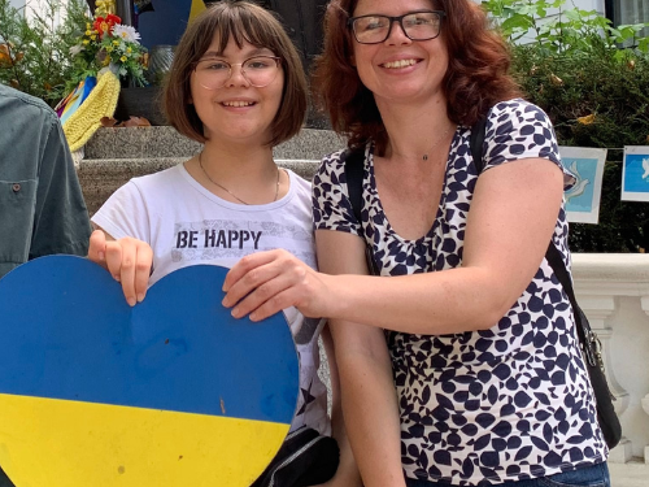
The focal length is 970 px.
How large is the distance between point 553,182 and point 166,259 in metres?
0.63

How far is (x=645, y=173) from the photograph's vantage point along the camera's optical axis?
198 inches

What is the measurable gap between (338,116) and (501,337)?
48 centimetres

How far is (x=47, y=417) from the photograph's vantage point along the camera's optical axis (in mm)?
1382

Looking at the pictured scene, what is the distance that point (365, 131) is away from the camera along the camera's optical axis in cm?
163

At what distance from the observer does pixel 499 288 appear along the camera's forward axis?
1.34 metres

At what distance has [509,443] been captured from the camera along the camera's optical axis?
1.40 metres

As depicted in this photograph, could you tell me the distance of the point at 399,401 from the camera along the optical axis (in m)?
1.51

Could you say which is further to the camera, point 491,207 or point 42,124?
point 42,124

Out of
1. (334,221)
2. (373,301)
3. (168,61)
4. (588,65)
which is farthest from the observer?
(588,65)

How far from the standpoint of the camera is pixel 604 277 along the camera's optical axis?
3700 mm

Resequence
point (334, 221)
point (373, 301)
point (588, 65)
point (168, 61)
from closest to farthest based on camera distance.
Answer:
1. point (373, 301)
2. point (334, 221)
3. point (168, 61)
4. point (588, 65)

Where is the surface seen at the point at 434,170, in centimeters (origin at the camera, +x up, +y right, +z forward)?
(11, 17, 154)

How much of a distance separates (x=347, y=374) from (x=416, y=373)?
104mm

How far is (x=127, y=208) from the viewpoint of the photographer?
1617mm

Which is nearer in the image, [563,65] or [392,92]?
[392,92]

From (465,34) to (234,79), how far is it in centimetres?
38

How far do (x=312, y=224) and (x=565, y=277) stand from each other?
0.45 m

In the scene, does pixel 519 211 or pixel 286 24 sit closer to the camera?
pixel 519 211

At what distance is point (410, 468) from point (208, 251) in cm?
48

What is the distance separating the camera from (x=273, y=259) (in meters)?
1.29

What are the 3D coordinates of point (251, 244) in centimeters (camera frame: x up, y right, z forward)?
(0, -12, 162)

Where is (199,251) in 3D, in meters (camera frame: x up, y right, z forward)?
(-0.01, -0.21, 1.61)
